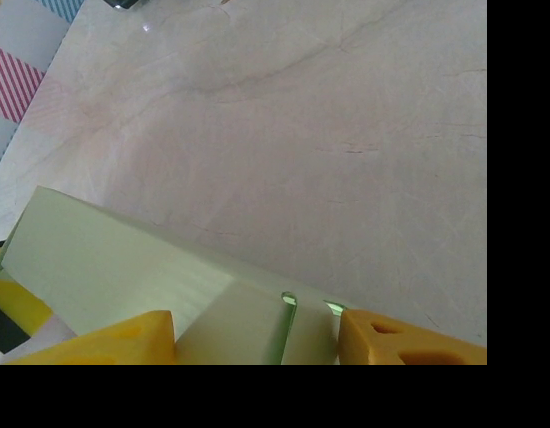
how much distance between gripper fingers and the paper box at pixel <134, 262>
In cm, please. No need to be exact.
5cm

